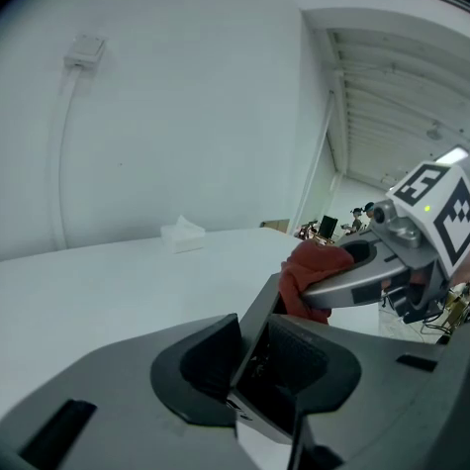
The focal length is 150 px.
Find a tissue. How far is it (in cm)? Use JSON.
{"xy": [184, 236], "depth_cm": 37.0}
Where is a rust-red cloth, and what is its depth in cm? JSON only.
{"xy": [312, 262], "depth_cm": 14.6}
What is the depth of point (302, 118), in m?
1.01
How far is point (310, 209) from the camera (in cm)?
324.0
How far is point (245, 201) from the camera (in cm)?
88.3
